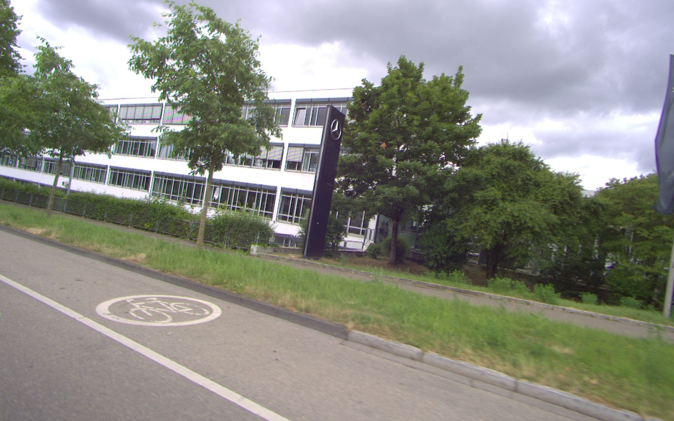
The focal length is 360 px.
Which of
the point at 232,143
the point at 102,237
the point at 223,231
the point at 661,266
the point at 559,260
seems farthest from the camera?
the point at 559,260

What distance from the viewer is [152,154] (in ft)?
158

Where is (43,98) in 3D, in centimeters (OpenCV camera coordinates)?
(-1110, -406, 1355)

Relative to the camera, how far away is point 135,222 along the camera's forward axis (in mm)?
19543

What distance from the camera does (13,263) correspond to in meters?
6.63

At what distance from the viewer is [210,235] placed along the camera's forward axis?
16.6 meters

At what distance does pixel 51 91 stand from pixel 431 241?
15.4 m

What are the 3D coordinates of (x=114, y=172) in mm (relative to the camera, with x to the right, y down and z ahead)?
(-27144, -4387, 43577)

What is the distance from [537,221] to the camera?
12.4 meters

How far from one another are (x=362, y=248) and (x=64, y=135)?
18.4 meters

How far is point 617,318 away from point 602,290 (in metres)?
11.6

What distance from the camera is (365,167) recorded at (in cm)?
1802

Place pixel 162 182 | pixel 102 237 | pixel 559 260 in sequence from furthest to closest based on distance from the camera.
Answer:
pixel 162 182 > pixel 559 260 > pixel 102 237

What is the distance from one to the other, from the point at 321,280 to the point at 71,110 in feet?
40.9

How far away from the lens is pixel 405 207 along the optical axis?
17.5 meters

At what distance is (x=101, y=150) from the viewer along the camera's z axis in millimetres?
15903

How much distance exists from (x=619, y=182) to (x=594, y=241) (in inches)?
109

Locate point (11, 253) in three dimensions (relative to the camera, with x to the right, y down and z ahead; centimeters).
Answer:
(-691, 88, 751)

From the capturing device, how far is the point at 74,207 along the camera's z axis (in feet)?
75.2

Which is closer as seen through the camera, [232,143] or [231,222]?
[232,143]

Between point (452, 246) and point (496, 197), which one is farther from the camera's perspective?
point (452, 246)

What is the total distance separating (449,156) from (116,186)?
41374mm

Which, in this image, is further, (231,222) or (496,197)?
(231,222)
